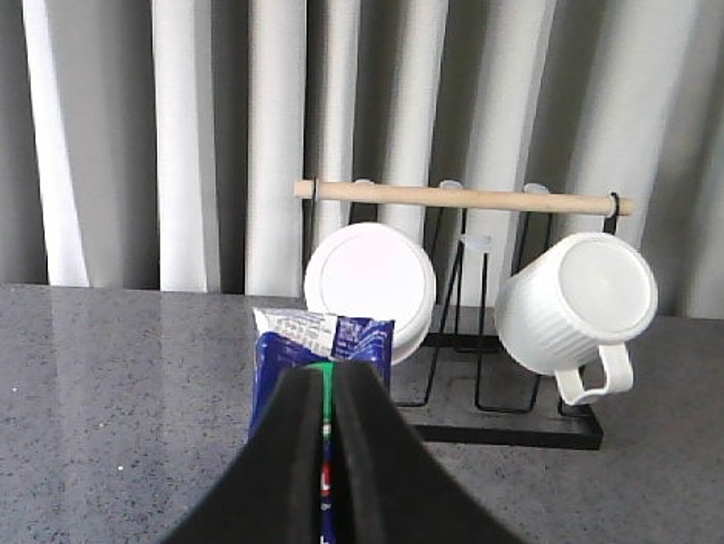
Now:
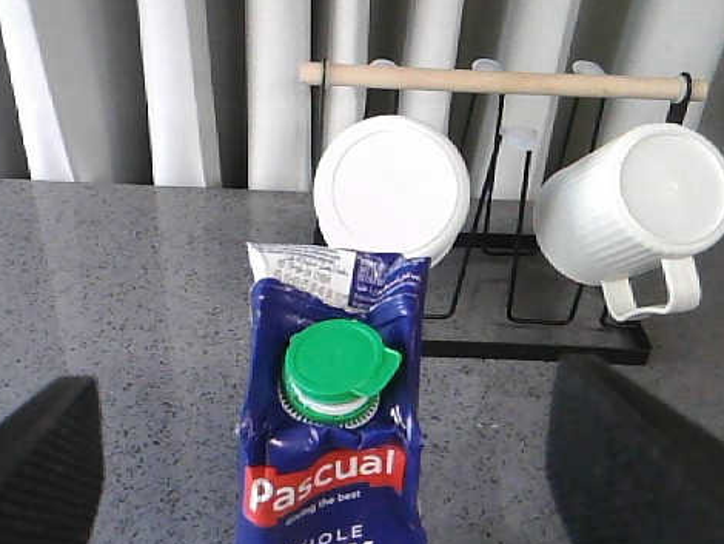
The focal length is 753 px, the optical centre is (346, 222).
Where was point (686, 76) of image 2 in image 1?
[614, 195]
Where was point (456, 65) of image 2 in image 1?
[428, 184]
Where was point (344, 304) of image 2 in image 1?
[328, 354]
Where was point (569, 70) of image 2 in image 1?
[522, 190]
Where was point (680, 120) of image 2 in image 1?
[612, 231]
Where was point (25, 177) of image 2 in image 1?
[44, 283]
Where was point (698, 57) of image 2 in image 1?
[635, 183]
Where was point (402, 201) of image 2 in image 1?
[379, 293]
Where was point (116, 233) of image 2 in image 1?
[126, 331]
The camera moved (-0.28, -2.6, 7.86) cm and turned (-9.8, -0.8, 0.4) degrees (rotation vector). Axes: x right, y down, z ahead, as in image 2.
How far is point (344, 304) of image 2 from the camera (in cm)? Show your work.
Same point in image 1: (328, 354)
Lens distortion: small
Corrected for the turn = (328, 354) rotated by (9.8, 0.8, -0.4) degrees = (339, 224)
Parallax in y = 224 - 304 = -80 px
Pixels from centre = 224 - 222 = 2 px
Depth = (focal length * move down - pixels from centre * move ahead) / parallax = (753 * (-2.6) - 2 * 7.86) / (-80) = (-1957.8 - 15.72) / (-80) = -1973.52 / (-80) = 24.7 cm
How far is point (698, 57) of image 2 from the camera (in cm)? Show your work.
Same point in image 1: (635, 183)
Lens distortion: small
Corrected for the turn = (635, 183) rotated by (9.8, 0.8, -0.4) degrees = (654, 49)
Parallax in x = 654 - 698 = -44 px
Pixels from centre = 654 - 346 = 308 px
Depth = (focal length * move right - pixels from centre * move ahead) / parallax = (753 * (-0.28) - 308 * 7.86) / (-44) = (-210.84 - 2420.88) / (-44) = -2631.72 / (-44) = 59.8 cm
